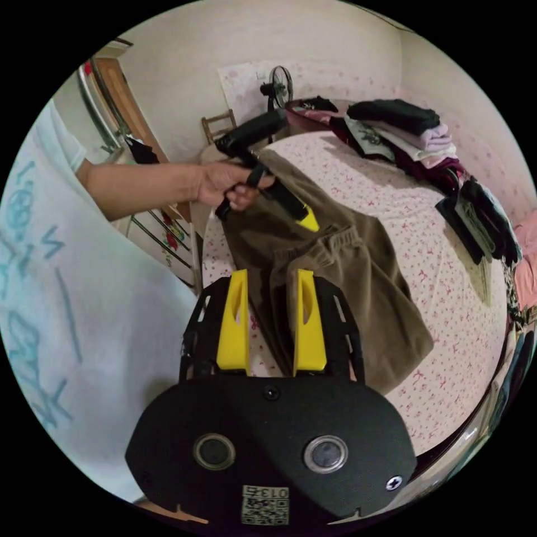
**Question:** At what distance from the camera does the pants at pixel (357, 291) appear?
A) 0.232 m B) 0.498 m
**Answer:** A) 0.232 m

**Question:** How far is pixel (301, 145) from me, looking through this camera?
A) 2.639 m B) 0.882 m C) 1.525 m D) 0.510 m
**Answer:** D) 0.510 m

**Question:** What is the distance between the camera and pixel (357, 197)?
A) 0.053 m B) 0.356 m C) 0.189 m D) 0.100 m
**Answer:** B) 0.356 m

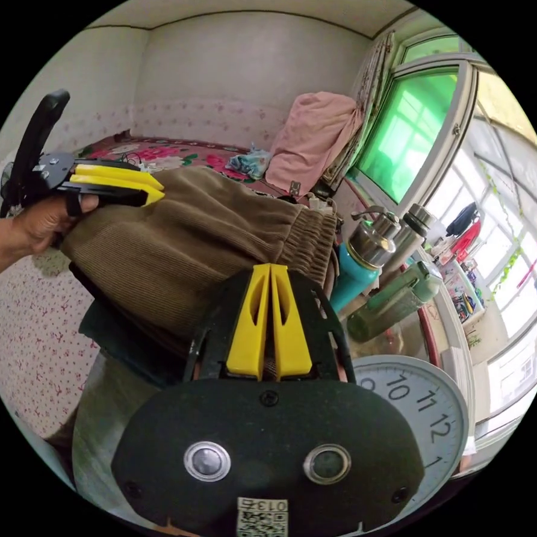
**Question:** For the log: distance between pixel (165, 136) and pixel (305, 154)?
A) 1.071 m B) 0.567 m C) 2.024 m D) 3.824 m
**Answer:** C) 2.024 m

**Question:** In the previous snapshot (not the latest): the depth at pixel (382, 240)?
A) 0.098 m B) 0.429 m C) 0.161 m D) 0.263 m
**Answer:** D) 0.263 m

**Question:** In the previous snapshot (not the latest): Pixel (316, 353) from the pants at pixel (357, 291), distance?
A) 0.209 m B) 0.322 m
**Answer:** A) 0.209 m

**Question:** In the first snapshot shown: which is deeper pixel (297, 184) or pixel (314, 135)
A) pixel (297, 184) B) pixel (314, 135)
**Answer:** B) pixel (314, 135)

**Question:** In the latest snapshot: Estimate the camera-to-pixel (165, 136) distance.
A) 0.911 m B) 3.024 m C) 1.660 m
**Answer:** C) 1.660 m

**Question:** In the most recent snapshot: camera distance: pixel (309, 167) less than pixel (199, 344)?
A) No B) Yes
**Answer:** A) No

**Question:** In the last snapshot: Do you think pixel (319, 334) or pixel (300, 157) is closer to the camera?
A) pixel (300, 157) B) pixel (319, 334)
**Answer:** B) pixel (319, 334)

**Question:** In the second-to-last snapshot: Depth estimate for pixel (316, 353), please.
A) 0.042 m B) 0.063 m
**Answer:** B) 0.063 m

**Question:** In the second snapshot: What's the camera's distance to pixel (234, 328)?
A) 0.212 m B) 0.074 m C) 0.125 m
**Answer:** B) 0.074 m

